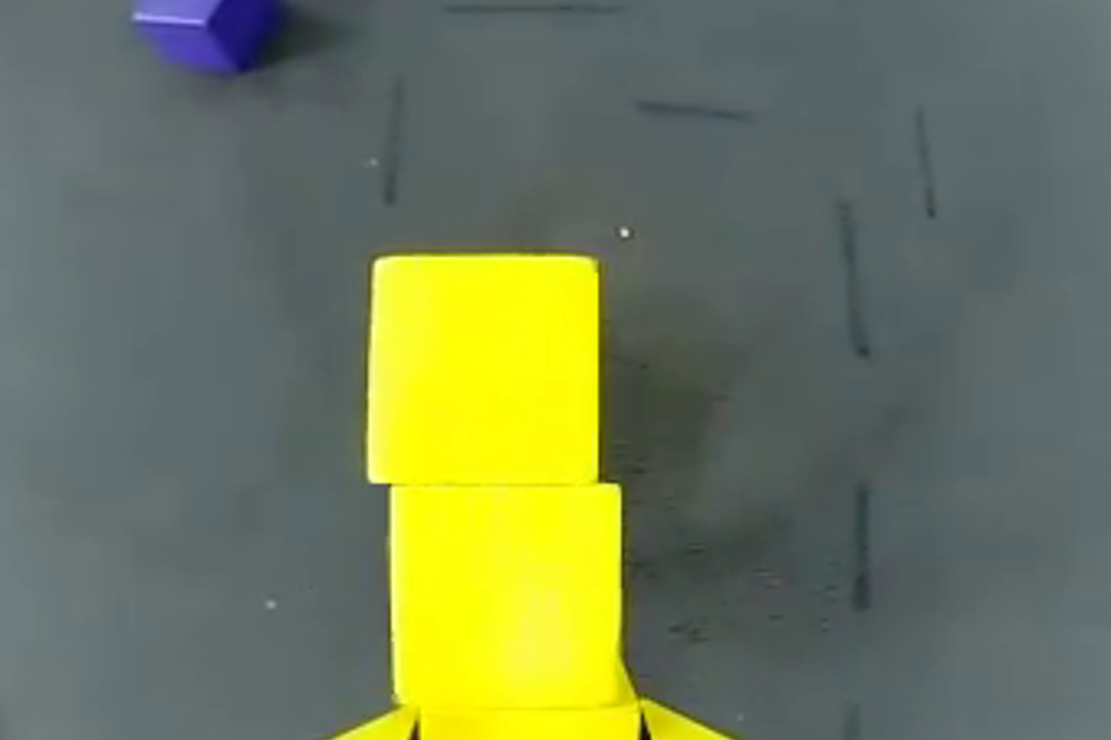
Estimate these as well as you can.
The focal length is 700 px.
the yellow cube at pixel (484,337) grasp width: 3.0 centimetres
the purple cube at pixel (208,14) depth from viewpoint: 14.6 centimetres
